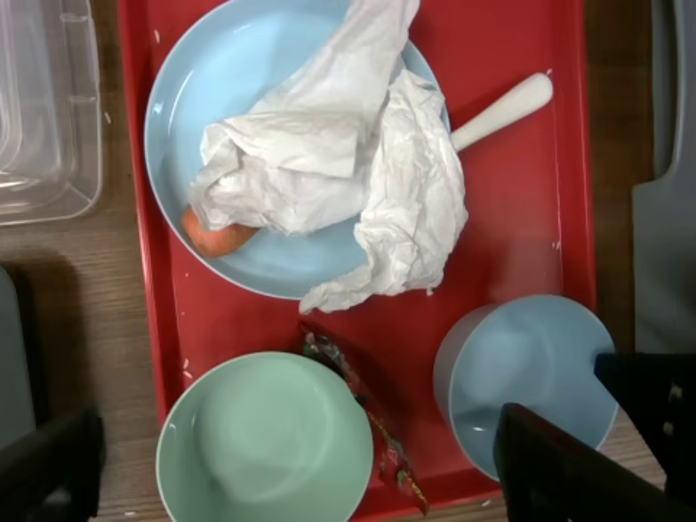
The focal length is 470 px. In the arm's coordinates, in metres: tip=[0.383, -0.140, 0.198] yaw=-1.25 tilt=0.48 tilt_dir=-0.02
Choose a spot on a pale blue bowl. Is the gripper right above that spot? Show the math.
Pale blue bowl: at (521, 348)
Where the gripper would land: (246, 311)
Gap right in the image ≈ 0.191 m
Gap up in the image ≈ -0.029 m
Image right, in the arm's axes = (cos(yaw), sin(yaw)) = (cos(-1.25), sin(-1.25)) = (0.315, -0.949)
Image up, in the arm's axes = (-sin(yaw), cos(yaw)) = (0.949, 0.315)
Move = gap right · image right + gap up · image up = 0.191 · (0.315, -0.949) + (-0.029) · (0.949, 0.315) = (0.033, -0.190) m
New position = tip + move = (0.383, -0.140) + (0.033, -0.190) = (0.416, -0.330) m
Distance to move = √(0.033² + (-0.190)²) = 0.193 m
Lined up (within 0.02 m)? 0.193 ≥ 0.02, so no
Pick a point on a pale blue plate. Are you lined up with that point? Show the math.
Pale blue plate: at (255, 38)
Where the gripper would land: (246, 311)
Gap right in the image ≈ 0.003 m
Gap up in the image ≈ 0.167 m
Image right, in the arm's axes = (cos(yaw), sin(yaw)) = (cos(-1.25), sin(-1.25)) = (0.315, -0.949)
Image up, in the arm's axes = (-sin(yaw), cos(yaw)) = (0.949, 0.315)
Move = gap right · image right + gap up · image up = 0.003 · (0.315, -0.949) + 0.167 · (0.949, 0.315) = (0.159, 0.050) m
New position = tip + move = (0.383, -0.140) + (0.159, 0.050) = (0.542, -0.090) m
Distance to move = √(0.159² + 0.050²) = 0.167 m
Lined up (within 0.02 m)? 0.167 ≥ 0.02, so no
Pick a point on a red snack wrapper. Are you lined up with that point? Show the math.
Red snack wrapper: at (313, 345)
Where the gripper would land: (246, 311)
Gap right in the image ≈ 0.040 m
Gap up in the image ≈ -0.020 m
Image right, in the arm's axes = (cos(yaw), sin(yaw)) = (cos(-1.25), sin(-1.25)) = (0.315, -0.949)
Image up, in the arm's axes = (-sin(yaw), cos(yaw)) = (0.949, 0.315)
Move = gap right · image right + gap up · image up = 0.040 · (0.315, -0.949) + (-0.020) · (0.949, 0.315) = (-0.006, -0.044) m
New position = tip + move = (0.383, -0.140) + (-0.006, -0.044) = (0.377, -0.184) m
Distance to move = √((-0.006)² + (-0.044)²) = 0.044 m
Lined up (within 0.02 m)? 0.044 ≥ 0.02, so no
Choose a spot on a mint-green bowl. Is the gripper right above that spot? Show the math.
Mint-green bowl: at (266, 447)
Where the gripper would land: (246, 311)
Gap right in the image ≈ 0.012 m
Gap up in the image ≈ -0.087 m
Image right, in the arm's axes = (cos(yaw), sin(yaw)) = (cos(-1.25), sin(-1.25)) = (0.315, -0.949)
Image up, in the arm's axes = (-sin(yaw), cos(yaw)) = (0.949, 0.315)
Move = gap right · image right + gap up · image up = 0.012 · (0.315, -0.949) + (-0.087) · (0.949, 0.315) = (-0.079, -0.039) m
New position = tip + move = (0.383, -0.140) + (-0.079, -0.039) = (0.304, -0.179) m
Distance to move = √((-0.079)² + (-0.039)²) = 0.088 m
Lined up (within 0.02 m)? 0.088 ≥ 0.02, so no
